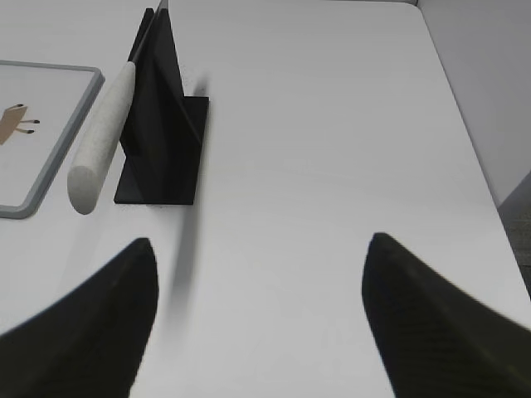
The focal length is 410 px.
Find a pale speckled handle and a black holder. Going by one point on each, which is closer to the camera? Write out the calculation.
Pale speckled handle: pixel (96, 149), depth ≈ 25.8 cm
Black holder: pixel (161, 140), depth ≈ 40.1 cm
Compare the depths: 25.8 < 40.1
Answer: pale speckled handle
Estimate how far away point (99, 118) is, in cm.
27.4
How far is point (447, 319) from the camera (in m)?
0.074
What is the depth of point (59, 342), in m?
0.068
